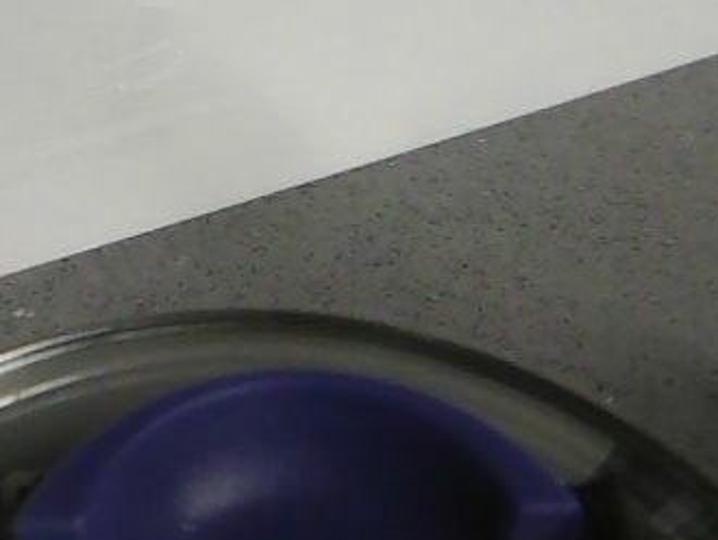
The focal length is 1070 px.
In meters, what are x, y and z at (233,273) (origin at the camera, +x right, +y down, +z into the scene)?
(-0.048, 0.001, 0.412)

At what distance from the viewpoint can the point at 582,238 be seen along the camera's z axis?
17.85 inches

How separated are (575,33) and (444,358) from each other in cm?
35.4

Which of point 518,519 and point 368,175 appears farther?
point 368,175

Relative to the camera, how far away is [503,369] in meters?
0.187

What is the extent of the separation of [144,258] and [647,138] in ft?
0.805

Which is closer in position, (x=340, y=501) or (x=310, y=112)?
(x=340, y=501)

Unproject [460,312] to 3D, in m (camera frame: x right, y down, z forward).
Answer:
(0.039, 0.016, 0.412)

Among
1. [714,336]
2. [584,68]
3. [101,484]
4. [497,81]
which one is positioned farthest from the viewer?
[584,68]

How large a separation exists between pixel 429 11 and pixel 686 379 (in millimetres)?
177

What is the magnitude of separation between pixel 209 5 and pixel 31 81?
6.8cm

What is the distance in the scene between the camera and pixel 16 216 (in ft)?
1.266

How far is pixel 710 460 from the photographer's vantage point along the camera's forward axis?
375 millimetres

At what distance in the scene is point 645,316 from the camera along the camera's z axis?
42.4cm

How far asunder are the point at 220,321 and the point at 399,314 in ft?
0.712

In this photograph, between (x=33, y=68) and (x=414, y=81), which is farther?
(x=414, y=81)

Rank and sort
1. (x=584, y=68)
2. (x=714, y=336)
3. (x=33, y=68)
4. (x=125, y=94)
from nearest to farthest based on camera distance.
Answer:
1. (x=33, y=68)
2. (x=125, y=94)
3. (x=714, y=336)
4. (x=584, y=68)

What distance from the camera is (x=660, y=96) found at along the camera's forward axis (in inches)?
21.13

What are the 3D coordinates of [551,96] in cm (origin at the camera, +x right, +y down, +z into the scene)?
(9.4, -8.5, 53.0)

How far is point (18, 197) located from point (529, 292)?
0.198 metres

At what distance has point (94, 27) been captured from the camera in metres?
0.354

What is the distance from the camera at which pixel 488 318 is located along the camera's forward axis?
0.412 meters

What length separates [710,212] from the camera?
1.559 feet
